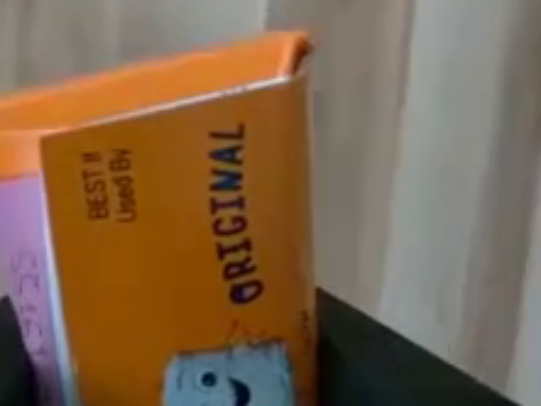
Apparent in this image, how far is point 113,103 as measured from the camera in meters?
0.07

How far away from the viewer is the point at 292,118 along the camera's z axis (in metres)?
0.08

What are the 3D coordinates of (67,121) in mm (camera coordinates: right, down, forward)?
(-19, -8, 74)

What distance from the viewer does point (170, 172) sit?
0.247 feet

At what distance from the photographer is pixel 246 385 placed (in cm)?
8.1

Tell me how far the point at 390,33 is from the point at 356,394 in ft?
0.58

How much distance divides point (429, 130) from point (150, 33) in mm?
88

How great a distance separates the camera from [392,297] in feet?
0.85

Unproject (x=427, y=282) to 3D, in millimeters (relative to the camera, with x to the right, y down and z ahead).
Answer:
(46, 24, 259)

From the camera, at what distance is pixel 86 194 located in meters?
0.07

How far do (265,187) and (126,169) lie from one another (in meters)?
0.01

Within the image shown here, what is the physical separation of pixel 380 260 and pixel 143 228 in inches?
7.32

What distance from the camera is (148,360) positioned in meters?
0.08

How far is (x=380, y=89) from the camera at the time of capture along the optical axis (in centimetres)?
24.7

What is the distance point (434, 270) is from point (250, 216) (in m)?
0.19

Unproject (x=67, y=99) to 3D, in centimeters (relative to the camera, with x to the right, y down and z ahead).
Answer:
(-2.0, -1.0, 7.5)

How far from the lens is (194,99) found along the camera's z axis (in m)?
0.07

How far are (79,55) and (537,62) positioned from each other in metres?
0.14
